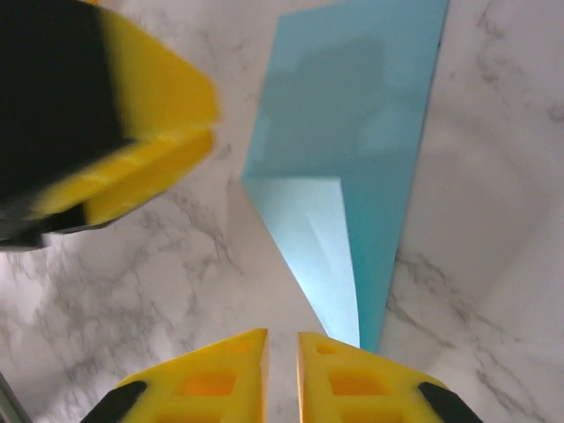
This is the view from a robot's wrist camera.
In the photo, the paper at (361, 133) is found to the right of the gripper.
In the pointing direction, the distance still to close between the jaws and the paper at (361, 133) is 104 mm.
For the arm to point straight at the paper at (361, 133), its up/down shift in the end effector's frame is 36 mm up.
